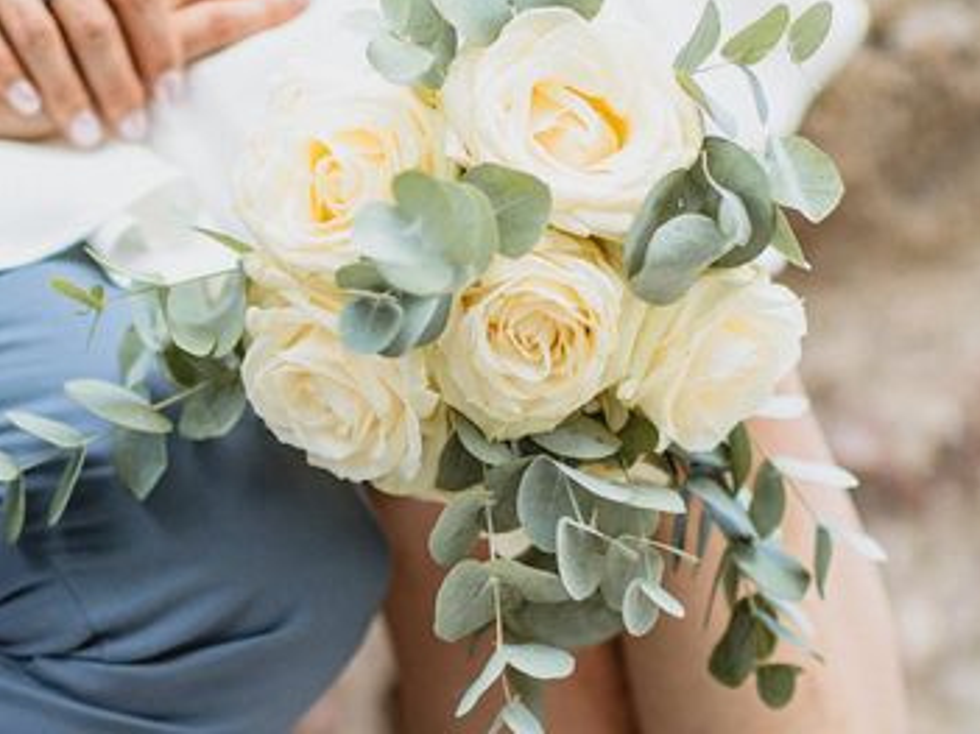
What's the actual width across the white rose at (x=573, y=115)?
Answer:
Roughly 0.09 metres.
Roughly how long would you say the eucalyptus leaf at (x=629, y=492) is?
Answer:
Roughly 0.05 metres.
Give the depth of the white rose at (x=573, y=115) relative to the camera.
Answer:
Roughly 1.54 metres.
